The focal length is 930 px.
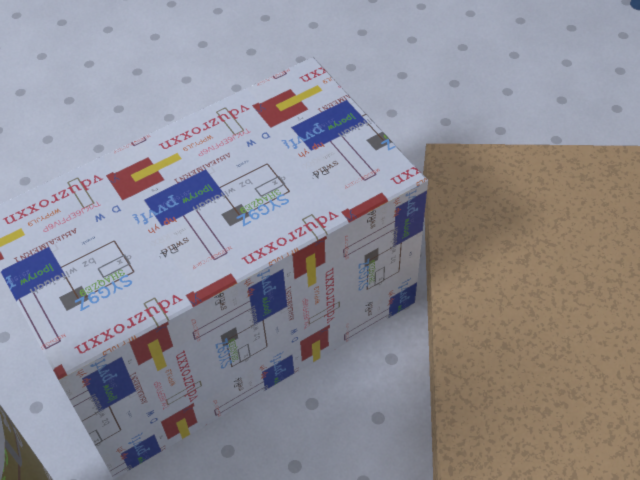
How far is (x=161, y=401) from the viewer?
1.001 feet

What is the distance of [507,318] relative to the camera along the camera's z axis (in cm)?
33.5

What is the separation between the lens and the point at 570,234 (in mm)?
356

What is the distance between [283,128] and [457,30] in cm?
17.2

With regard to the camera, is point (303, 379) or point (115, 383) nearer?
point (115, 383)

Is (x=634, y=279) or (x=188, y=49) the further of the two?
(x=188, y=49)

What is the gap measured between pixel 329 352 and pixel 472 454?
2.79 inches

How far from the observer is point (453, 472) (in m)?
0.302

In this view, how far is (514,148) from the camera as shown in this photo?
381 millimetres

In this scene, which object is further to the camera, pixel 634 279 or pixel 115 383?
pixel 634 279

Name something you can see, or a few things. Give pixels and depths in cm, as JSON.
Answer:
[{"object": "box", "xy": [214, 258], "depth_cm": 28.5}]

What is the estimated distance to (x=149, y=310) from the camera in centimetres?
27.5

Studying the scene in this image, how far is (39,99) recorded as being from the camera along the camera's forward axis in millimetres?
434

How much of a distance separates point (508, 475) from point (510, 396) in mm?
28

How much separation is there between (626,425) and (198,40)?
269 millimetres

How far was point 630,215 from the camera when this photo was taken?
1.181 ft

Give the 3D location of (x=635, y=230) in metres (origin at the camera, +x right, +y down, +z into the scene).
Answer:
(0.121, -0.004, 0.356)

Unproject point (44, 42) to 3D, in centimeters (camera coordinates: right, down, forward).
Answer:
(-13.5, -9.7, 45.6)
